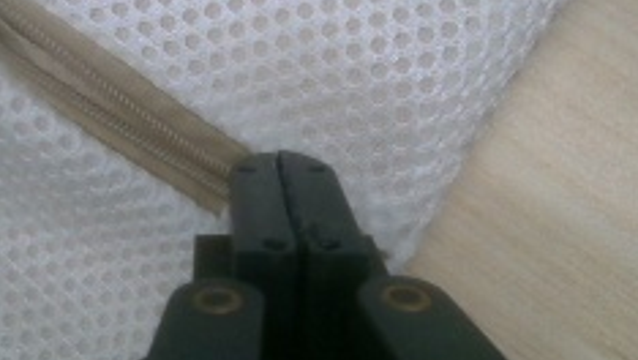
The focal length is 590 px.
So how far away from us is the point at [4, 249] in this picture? 10.3cm
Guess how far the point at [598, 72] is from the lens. 10.8cm
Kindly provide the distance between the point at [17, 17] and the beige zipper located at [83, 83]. 1.9cm
